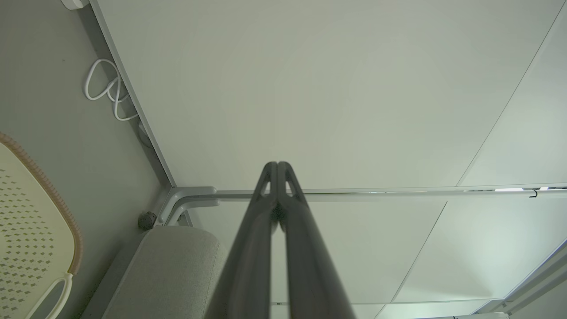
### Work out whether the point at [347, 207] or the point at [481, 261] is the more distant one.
the point at [481, 261]

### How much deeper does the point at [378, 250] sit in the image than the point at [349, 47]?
524 mm

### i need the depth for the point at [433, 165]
831 mm

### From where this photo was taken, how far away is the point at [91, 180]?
582 mm

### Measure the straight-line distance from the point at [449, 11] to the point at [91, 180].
1060 mm

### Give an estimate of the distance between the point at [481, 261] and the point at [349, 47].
1425 mm

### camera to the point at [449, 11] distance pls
532 mm

